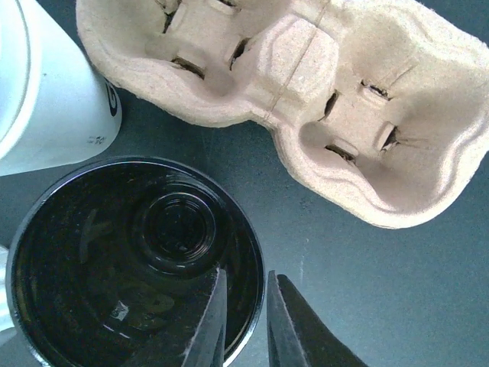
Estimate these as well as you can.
Prompt: If you counted objects on each side of the photo's vertical midline, which side's count, left or right, would leave out the black lid at column 130, row 261?
Response: Right.

Prompt: After a vertical flip (top swapped with bottom), which half of the image would the white cup at column 46, row 92 be in, left or right?
Response: Left.

Prompt: Suppose the image is rotated 180 degrees. Which of the white cup at column 46, row 92 or the black lid at column 130, row 261 would end up nearer the bottom edge?
Response: The white cup.

Prompt: Coming at the white cup at column 46, row 92 from the side nearest the gripper: is that from the left or right in the image?
Response: Right.

Prompt: A helper must lay a rope straight from the camera to one object. Which requires the shortest rope, the white cup at column 46, row 92 or the black lid at column 130, row 261?
Response: The white cup.

